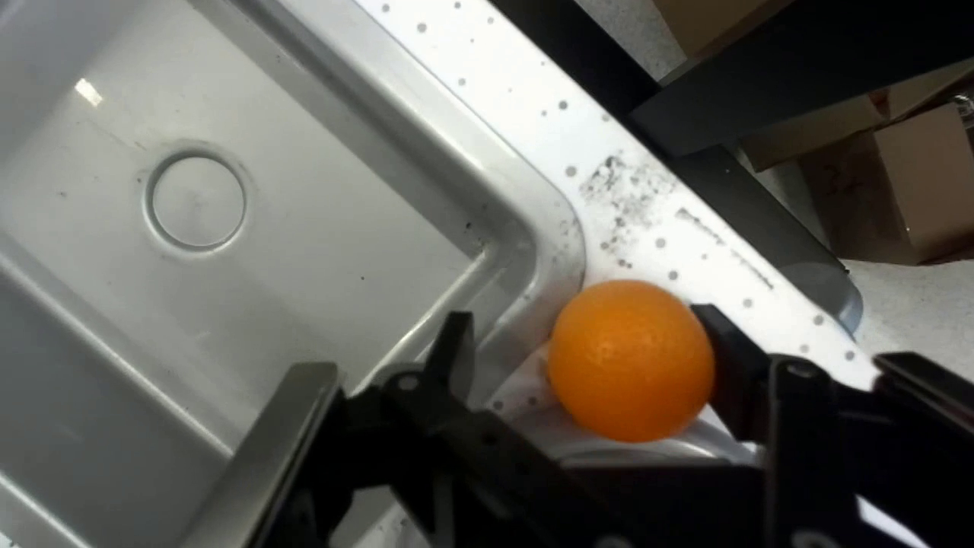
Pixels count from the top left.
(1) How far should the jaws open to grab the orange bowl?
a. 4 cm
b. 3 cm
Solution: a.
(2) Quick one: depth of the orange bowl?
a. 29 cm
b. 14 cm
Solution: b.
